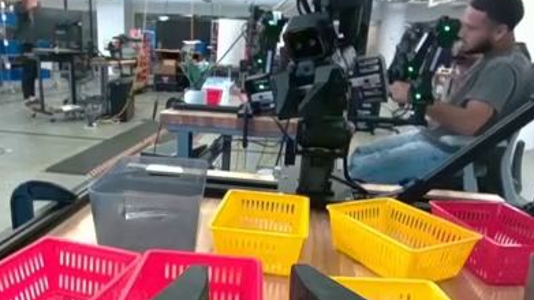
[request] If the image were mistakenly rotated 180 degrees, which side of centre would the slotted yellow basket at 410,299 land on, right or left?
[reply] left
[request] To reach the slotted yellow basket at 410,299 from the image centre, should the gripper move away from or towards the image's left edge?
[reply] away from
